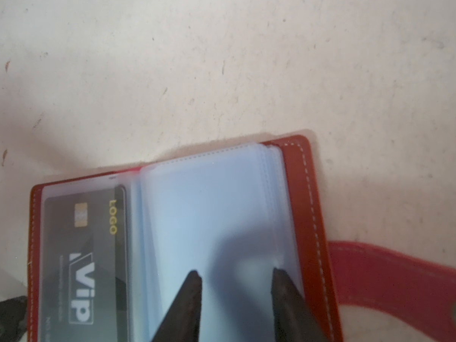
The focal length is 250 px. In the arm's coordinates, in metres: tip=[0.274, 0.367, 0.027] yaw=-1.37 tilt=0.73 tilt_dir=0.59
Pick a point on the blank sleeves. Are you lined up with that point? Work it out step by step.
Blank sleeves: pixel (211, 212)
Where the gripper would land, going straight down: (244, 277)
Error right in the picture ≈ -0.014 m
Error up in the picture ≈ 0.024 m
Picture right, in the arm's axes = (cos(yaw), sin(yaw)) = (cos(-1.37), sin(-1.37)) = (0.199, -0.980)
Picture up, in the arm's axes = (-sin(yaw), cos(yaw)) = (0.980, 0.199)
Move = error right · picture right + error up · picture up = -0.014 · (0.199, -0.980) + 0.024 · (0.980, 0.199) = (0.021, 0.018) m
Target = tip + move = (0.274, 0.367) + (0.021, 0.018) = (0.295, 0.385) m
Length of the move = √(0.021² + 0.018²) = 0.028 m
Lined up (within 0.02 m)? 0.028 ≥ 0.02, so no
